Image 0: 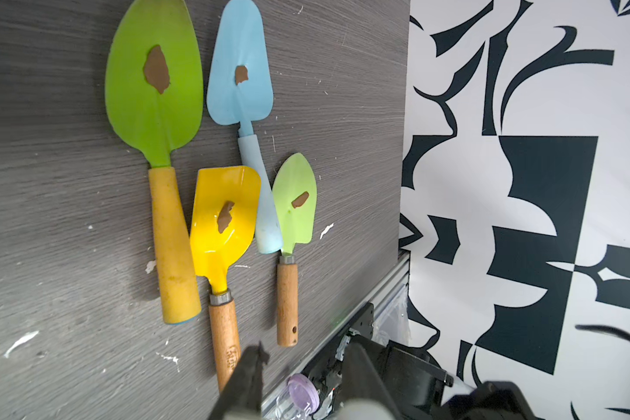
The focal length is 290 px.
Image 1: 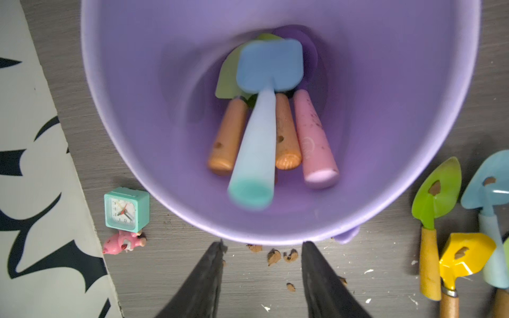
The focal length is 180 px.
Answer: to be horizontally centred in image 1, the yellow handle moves left.
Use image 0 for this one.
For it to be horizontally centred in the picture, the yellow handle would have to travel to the right.
